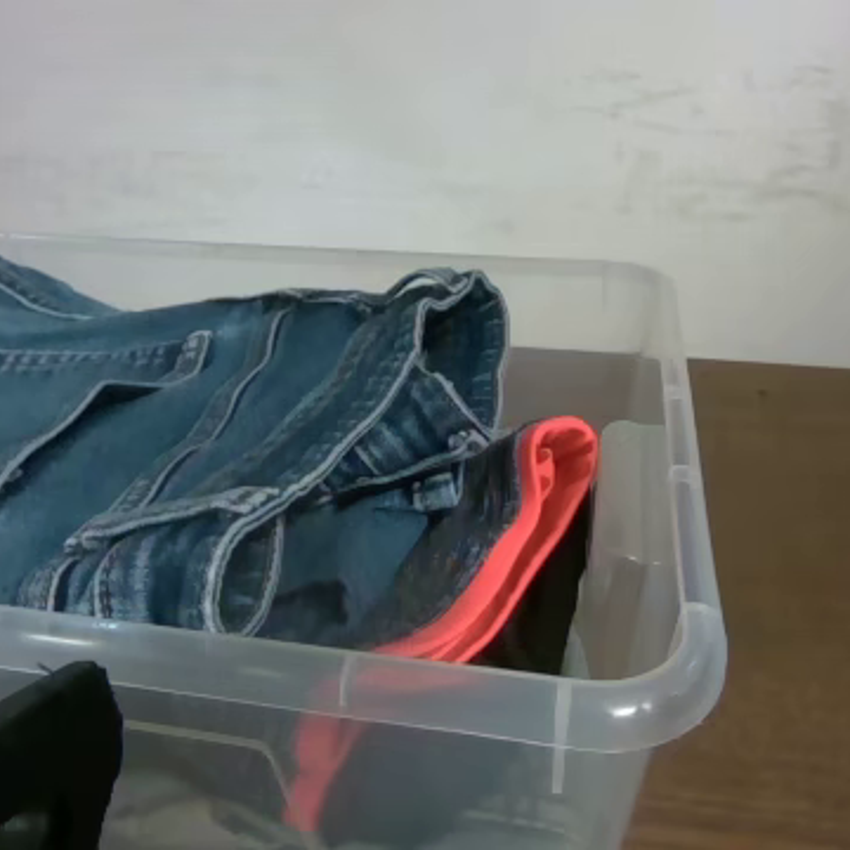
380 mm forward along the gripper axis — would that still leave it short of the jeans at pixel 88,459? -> no
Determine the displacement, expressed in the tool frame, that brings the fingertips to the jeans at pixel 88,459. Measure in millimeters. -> Move 134 mm left, 47 mm down and 157 mm forward.
